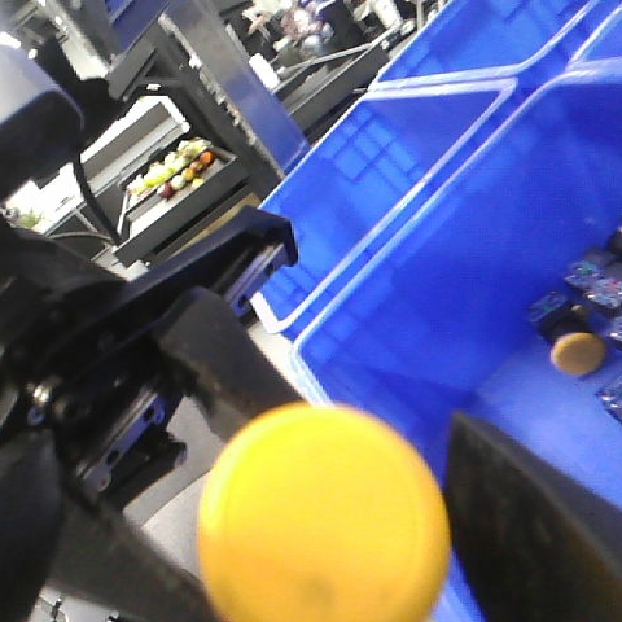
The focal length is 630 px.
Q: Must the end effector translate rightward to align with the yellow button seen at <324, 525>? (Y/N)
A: Y
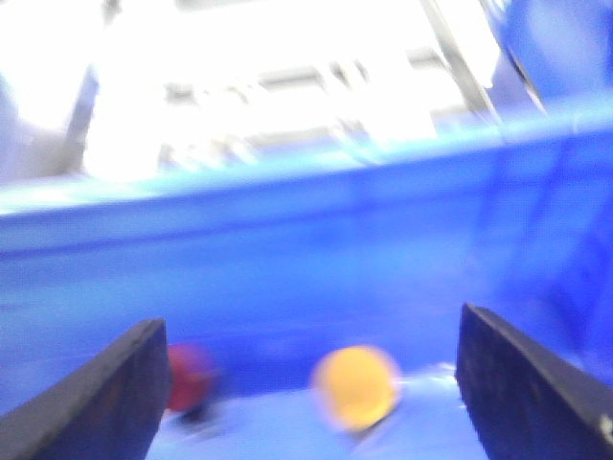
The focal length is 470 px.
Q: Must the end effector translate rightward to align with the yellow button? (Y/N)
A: Y
